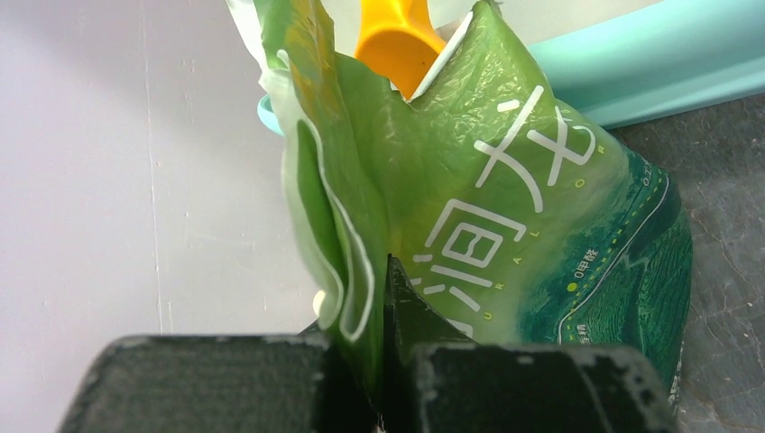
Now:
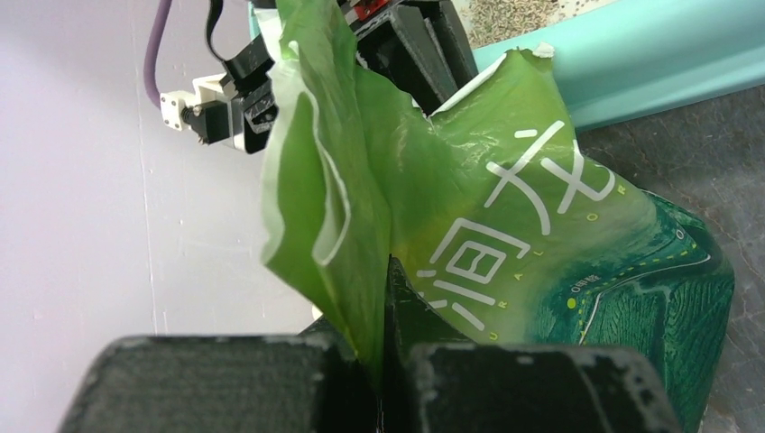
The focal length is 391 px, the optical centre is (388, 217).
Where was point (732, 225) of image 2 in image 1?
[716, 226]
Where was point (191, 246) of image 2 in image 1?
[196, 239]
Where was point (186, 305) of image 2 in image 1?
[190, 296]
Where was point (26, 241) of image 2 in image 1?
[37, 229]
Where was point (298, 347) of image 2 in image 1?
on the gripper
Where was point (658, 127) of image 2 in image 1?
[649, 133]
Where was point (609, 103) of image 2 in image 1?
[604, 110]
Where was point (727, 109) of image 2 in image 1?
[713, 118]
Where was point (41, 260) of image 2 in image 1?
[51, 248]
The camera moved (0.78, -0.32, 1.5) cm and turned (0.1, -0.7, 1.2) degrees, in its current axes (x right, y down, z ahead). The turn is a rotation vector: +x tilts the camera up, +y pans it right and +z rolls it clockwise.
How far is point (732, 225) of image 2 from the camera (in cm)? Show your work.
Same point in image 1: (716, 226)
Lens distortion: small
With the camera's turn undone = (716, 226) rotated by (-0.1, 0.7, -1.2) degrees = (724, 220)
Parallax in x = 724 - 732 = -8 px, too small to triangulate
Depth ≈ 22.9 cm
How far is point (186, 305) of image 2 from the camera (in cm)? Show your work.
Same point in image 1: (190, 296)
Lens distortion: small
With the camera's turn undone = (190, 296) rotated by (-0.1, 0.7, -1.2) degrees = (198, 300)
Parallax in x = 198 - 186 = 12 px
Pixels from centre = 198 - 388 = -190 px
Depth = (focal length * move right - pixels from centre * move ahead) / parallax = (391 * 0.78 - (-190) * 1.5) / 12 = (304.98 - (-285)) / 12 = 589.98 / 12 = 49.2 cm
